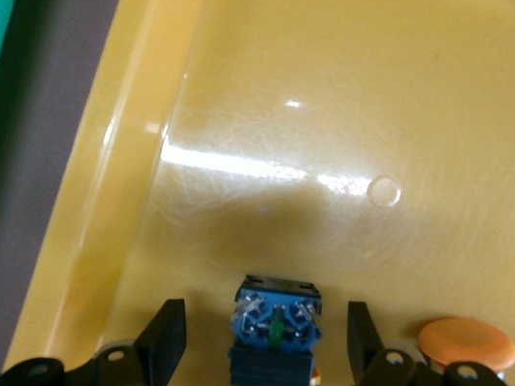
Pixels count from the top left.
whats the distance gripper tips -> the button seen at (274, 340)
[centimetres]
approx. 1.5 centimetres
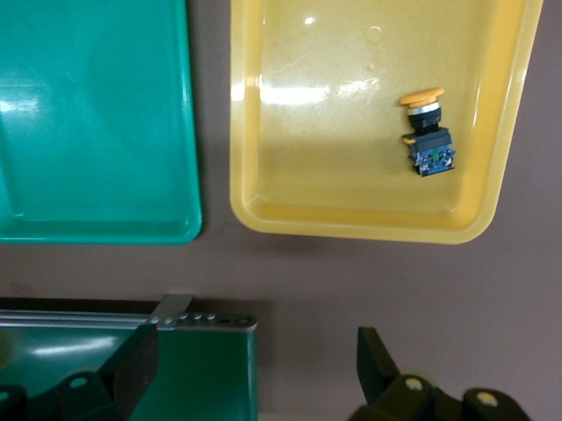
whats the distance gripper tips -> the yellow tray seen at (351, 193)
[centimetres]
approx. 23.2 centimetres
